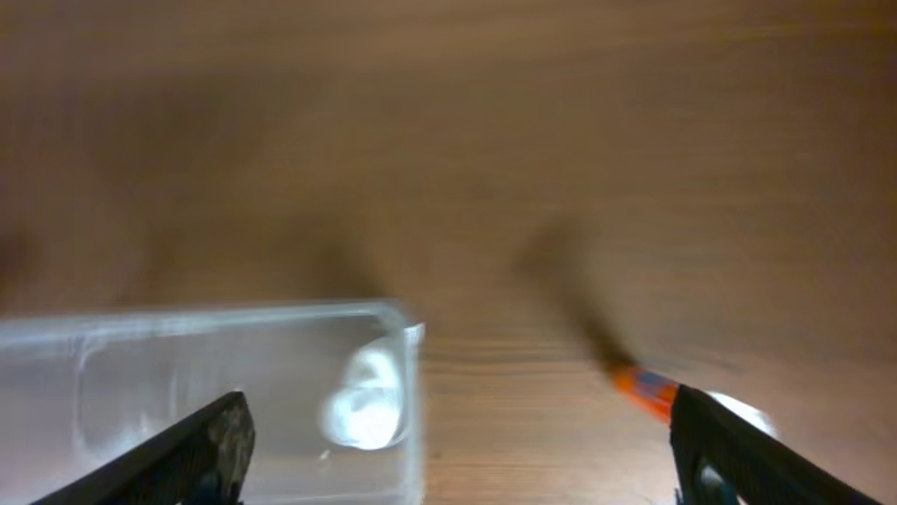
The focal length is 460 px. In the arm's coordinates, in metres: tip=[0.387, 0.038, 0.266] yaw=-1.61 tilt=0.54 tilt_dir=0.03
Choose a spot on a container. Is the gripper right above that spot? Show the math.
Container: pixel (107, 376)
Spot straight below the gripper: (461, 332)
Offset right in the picture ≈ -0.304 m
Offset up in the picture ≈ -0.040 m
Picture right, in the arm's axes = (cos(yaw), sin(yaw)) = (cos(-1.61), sin(-1.61)) = (-0.039, -0.999)
Picture up, in the arm's axes = (-sin(yaw), cos(yaw)) = (0.999, -0.039)
Move = offset right × picture right + offset up × picture up = -0.304 × (-0.039, -0.999) + (-0.040) × (0.999, -0.039) = (-0.028, 0.305) m
Goal = tip + move = (0.387, 0.038) + (-0.028, 0.305) = (0.359, 0.343) m
Length of the move = √((-0.028)² + 0.305²) = 0.306 m
Lined up (within 0.02 m)? 0.306 ≥ 0.02, so no
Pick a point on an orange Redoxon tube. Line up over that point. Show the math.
Orange Redoxon tube: pixel (642, 386)
Spot straight below the gripper: (461, 332)
Offset right in the picture ≈ 0.135 m
Offset up in the picture ≈ -0.038 m
Picture right, in the arm's axes = (cos(yaw), sin(yaw)) = (cos(-1.61), sin(-1.61)) = (-0.039, -0.999)
Picture up, in the arm's axes = (-sin(yaw), cos(yaw)) = (0.999, -0.039)
Move = offset right × picture right + offset up × picture up = 0.135 × (-0.039, -0.999) + (-0.038) × (0.999, -0.039) = (-0.043, -0.133) m
Goal = tip + move = (0.387, 0.038) + (-0.043, -0.133) = (0.344, -0.095) m
Length of the move = √((-0.043)² + (-0.133)²) = 0.140 m
Lined up already (within 0.02 m)? 0.140 ≥ 0.02, so no
